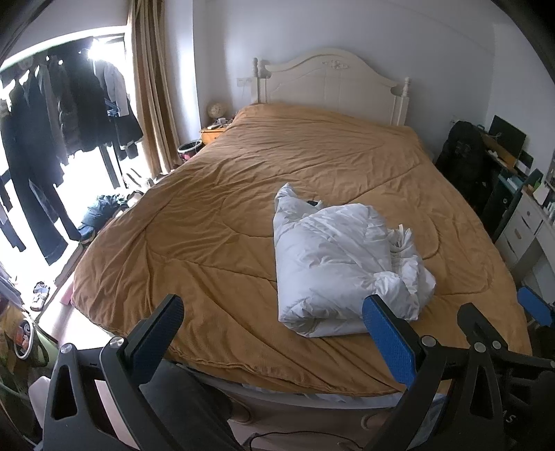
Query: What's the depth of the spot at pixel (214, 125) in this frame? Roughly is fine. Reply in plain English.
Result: Depth: 2.0 metres.
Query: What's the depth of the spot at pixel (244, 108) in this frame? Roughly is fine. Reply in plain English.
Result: Depth: 1.9 metres.
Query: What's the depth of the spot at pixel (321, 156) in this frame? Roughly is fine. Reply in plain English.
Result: Depth: 1.1 metres.
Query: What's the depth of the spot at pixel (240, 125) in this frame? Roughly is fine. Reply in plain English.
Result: Depth: 1.6 metres.
